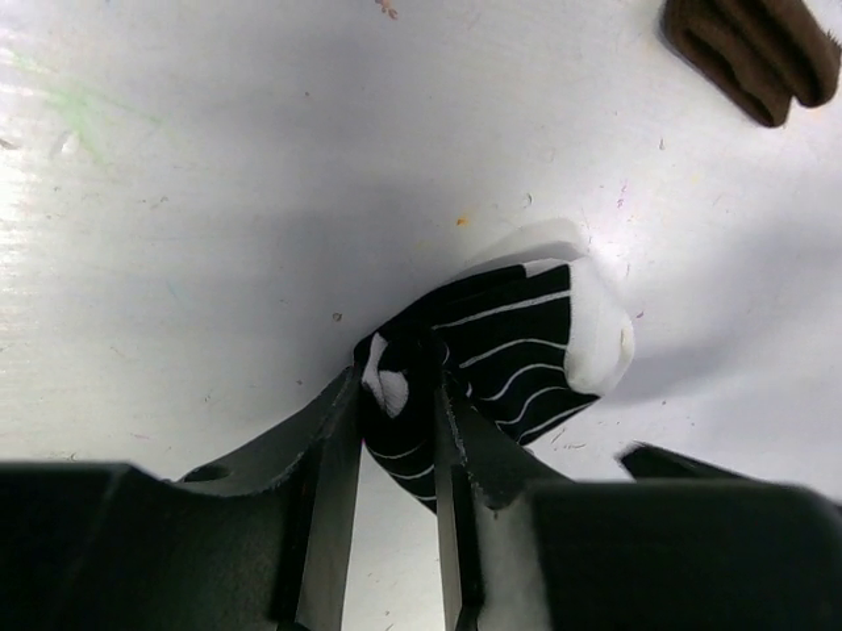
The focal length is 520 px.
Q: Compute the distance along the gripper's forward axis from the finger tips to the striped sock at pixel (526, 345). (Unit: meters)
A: 0.012 m
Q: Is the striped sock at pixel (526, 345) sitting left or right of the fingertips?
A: Right
